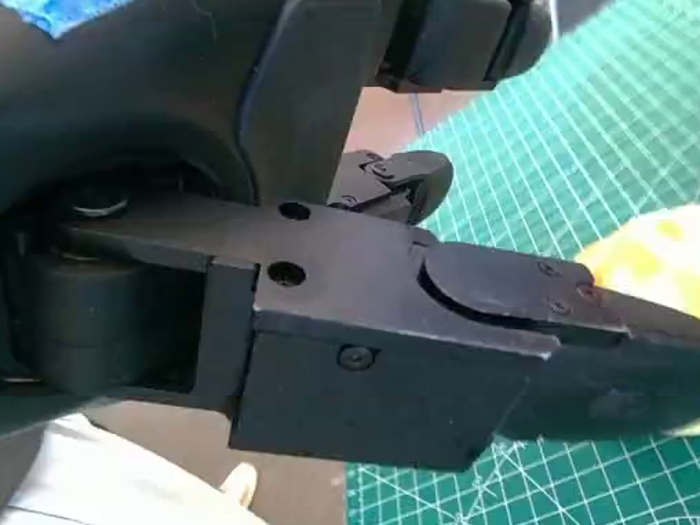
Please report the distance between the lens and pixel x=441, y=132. 39.3 cm.
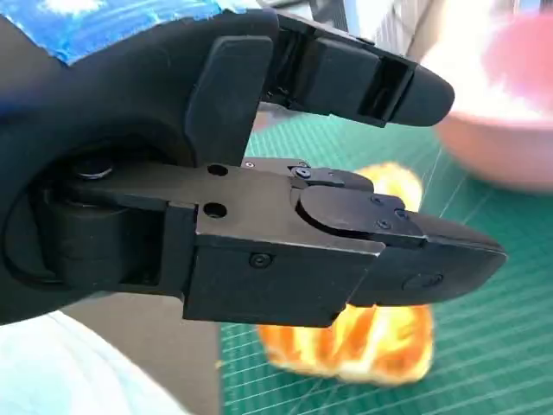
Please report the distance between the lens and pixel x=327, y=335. 20.8 cm.
